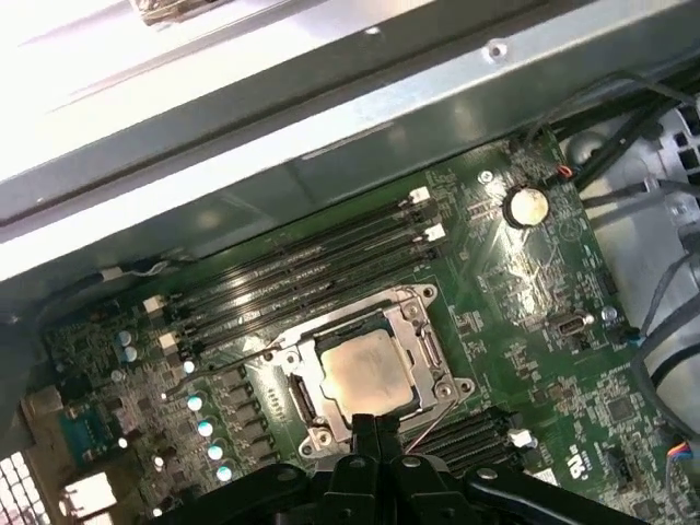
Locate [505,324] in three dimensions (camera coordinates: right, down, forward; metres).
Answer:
(0.086, 0.031, 0.236)

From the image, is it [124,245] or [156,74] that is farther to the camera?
[156,74]

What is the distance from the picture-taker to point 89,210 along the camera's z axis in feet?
0.287

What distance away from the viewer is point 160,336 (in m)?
0.229

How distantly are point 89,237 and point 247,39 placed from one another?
0.214 metres

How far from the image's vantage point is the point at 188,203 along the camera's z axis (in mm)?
91

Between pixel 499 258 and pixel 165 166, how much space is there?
7.50 inches

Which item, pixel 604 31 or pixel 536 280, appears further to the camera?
pixel 536 280

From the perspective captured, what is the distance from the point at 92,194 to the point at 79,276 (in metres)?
0.107

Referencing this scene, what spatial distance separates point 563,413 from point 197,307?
20.8 centimetres

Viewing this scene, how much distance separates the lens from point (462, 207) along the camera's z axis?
0.770ft

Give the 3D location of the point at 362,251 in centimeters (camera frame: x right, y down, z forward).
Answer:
(0.8, -0.9, 23.4)

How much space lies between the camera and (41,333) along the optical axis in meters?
0.234

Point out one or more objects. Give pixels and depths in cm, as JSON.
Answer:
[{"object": "case wall", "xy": [252, 164], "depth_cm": 8.8}, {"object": "board", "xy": [525, 284], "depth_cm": 23.5}]

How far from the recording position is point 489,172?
23.2cm

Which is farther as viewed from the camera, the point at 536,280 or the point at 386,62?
the point at 536,280

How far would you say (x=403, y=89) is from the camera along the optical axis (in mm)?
87

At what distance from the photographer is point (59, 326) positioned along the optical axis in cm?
23.8
